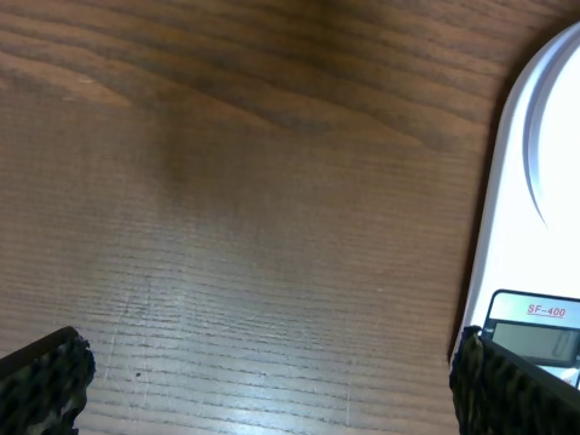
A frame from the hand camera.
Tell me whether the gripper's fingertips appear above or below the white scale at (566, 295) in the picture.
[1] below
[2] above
[1]
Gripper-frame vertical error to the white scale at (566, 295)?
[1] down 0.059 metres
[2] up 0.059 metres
[1]
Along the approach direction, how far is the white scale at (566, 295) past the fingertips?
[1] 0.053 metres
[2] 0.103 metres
[2]
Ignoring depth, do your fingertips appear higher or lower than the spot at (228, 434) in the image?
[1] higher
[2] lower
[1]
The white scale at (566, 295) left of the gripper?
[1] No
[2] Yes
[1]
